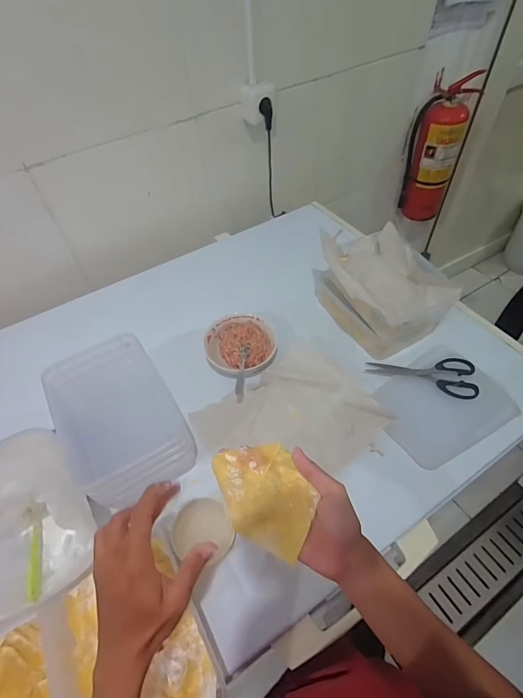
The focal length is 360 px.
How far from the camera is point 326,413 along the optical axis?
2.203ft

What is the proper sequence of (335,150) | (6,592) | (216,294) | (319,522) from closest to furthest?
(319,522), (6,592), (216,294), (335,150)

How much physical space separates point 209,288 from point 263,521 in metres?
0.739

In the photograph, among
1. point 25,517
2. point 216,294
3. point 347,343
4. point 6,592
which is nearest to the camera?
point 6,592

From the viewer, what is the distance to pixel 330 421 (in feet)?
2.181

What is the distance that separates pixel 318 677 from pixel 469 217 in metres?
1.828

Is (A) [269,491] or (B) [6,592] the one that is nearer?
(A) [269,491]

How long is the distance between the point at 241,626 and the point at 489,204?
75.44 inches

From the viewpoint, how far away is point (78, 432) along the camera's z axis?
0.604 meters

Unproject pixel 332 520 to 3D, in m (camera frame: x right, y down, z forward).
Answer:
(0.068, 0.165, 0.350)

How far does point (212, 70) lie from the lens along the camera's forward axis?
835 millimetres

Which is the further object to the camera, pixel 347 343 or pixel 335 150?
pixel 335 150

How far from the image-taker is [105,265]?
984 millimetres

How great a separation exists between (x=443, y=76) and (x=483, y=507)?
1513mm

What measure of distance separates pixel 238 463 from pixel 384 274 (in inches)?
19.85

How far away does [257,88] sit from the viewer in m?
0.881

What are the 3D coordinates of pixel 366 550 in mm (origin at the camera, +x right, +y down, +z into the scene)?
(102, 195, 353)

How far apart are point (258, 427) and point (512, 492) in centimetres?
121.8

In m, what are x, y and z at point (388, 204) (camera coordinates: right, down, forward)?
(0.517, -0.588, 1.485)

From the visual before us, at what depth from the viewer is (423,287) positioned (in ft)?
2.408

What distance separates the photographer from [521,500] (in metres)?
1.335

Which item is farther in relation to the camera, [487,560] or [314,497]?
[487,560]

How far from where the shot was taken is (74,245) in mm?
905
